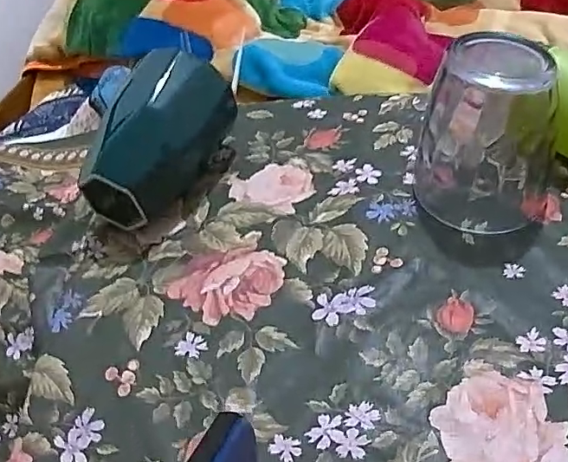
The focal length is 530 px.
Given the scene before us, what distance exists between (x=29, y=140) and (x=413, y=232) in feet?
1.876

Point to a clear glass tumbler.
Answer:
(486, 147)

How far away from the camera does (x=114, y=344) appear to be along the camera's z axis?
0.814 ft

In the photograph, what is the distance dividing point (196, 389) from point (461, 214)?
0.502ft

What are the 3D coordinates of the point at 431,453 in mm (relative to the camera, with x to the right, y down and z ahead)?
(53, 85, 184)

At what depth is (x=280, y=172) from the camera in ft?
1.038

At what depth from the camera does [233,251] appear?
0.277 m

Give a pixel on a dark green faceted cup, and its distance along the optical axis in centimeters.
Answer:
(158,136), 27.6 centimeters

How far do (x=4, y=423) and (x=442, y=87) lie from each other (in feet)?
1.021

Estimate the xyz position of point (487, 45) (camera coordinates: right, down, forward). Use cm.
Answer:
(9.3, -9.2, 23.3)

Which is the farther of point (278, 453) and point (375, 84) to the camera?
point (375, 84)

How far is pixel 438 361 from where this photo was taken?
0.692ft

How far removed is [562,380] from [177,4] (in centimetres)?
61.4

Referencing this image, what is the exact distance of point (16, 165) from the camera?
56.7 cm

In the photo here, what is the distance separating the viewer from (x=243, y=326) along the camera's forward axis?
243 millimetres

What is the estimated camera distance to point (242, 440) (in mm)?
109

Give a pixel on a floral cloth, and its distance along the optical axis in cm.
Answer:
[343,347], 22.5 cm

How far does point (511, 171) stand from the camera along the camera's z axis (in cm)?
23.3

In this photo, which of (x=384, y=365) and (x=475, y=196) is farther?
(x=475, y=196)

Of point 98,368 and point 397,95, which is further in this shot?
point 397,95
